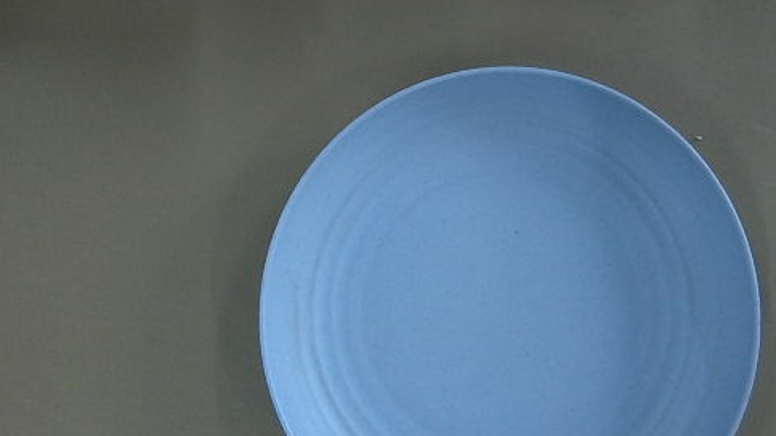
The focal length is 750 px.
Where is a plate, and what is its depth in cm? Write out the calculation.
Position in the image: (512, 319)
Edges: (260, 321), (759, 321)
Size in the image = 759 - 260 = 499 px
Physical size ≈ 22.9 cm
Distance from the camera = focal length * physical size / size in the image = 750 * 22.9 / 499 = 34.4 cm
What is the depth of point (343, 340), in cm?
35.5
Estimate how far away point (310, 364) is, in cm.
34.9
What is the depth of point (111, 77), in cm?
36.5
